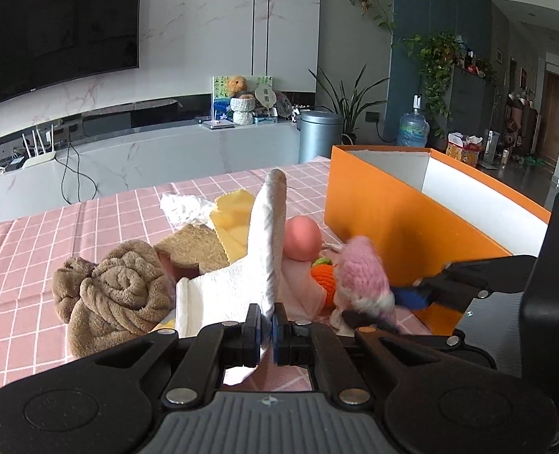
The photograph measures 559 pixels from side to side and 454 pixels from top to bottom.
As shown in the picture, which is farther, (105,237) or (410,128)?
(410,128)

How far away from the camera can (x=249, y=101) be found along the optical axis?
1.60 meters

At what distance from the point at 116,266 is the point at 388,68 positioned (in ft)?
8.39

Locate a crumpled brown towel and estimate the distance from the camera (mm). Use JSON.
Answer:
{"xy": [110, 293], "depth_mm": 217}

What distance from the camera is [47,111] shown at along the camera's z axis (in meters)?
1.16

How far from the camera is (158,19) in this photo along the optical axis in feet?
4.05

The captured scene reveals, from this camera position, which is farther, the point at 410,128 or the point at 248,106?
the point at 410,128

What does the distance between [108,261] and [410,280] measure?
11.60 inches

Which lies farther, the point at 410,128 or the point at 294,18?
the point at 410,128

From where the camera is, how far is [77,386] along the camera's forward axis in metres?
0.05

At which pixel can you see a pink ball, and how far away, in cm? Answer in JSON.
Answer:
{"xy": [303, 237], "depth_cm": 32.4}

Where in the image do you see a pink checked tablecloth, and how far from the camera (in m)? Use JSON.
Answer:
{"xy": [31, 253], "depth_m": 0.328}

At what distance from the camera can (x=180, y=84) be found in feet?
4.92

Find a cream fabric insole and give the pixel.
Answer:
(267, 249)

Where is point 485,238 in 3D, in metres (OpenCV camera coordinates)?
(0.155, 0.007, 0.182)

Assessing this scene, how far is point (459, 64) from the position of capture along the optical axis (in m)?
2.17

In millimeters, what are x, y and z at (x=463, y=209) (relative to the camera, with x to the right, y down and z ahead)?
(291, -31, 400)

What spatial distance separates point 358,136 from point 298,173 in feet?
6.17

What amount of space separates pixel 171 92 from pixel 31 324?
159.1 cm

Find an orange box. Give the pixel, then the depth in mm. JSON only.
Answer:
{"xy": [378, 229], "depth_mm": 309}

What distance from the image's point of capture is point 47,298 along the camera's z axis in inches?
10.17

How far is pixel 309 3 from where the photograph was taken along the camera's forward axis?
156.4 cm
